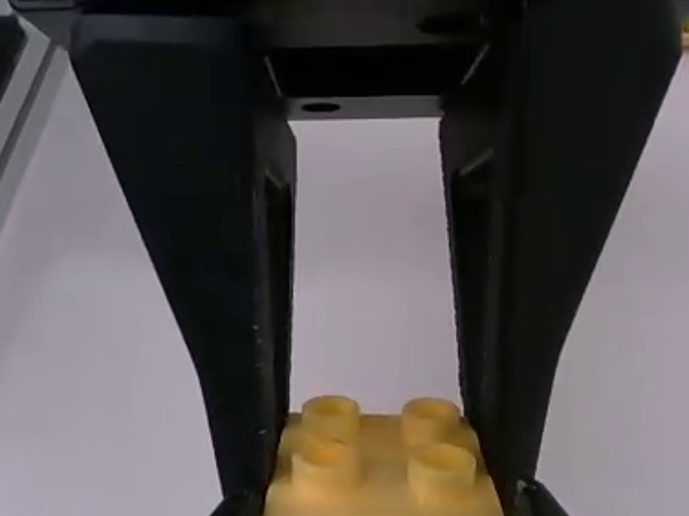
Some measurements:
What's the depth to the point at column 418, row 507?
92 mm.
Which has more distance from the camera: the point at column 76, row 194 or the point at column 677, row 246?
The point at column 76, row 194.
Tell me the distance between the camera and the point at column 550, row 264.
91 mm.
Identify whichever of the point at column 539, row 30 and the point at column 50, row 397 lies farther from the camera.
The point at column 50, row 397.
Please determine how far apart the point at column 550, row 264 and the point at column 50, row 397 are.
334 mm.
